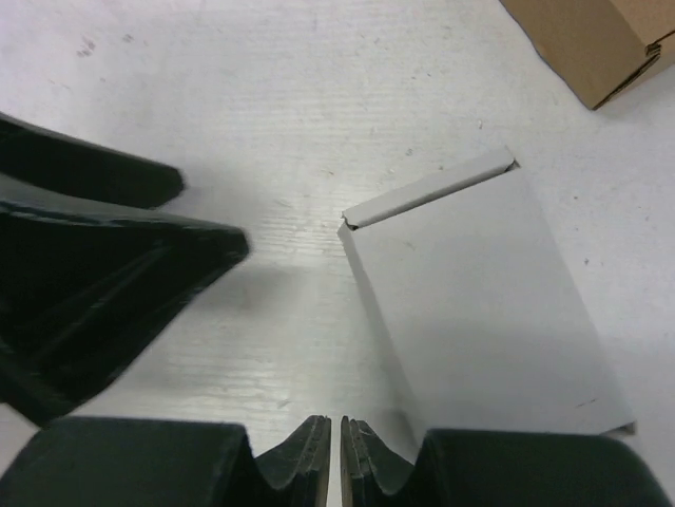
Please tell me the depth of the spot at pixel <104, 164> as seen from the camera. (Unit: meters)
0.185 m.
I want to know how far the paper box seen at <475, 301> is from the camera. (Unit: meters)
0.175 m.
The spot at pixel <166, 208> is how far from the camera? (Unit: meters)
0.222 m.
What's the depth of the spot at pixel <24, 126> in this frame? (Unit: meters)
0.162 m.
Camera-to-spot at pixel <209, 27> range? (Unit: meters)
0.229 m.
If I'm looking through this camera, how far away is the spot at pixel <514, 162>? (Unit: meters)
0.205 m.
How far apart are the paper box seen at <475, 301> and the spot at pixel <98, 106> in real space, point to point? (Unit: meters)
0.225 m.
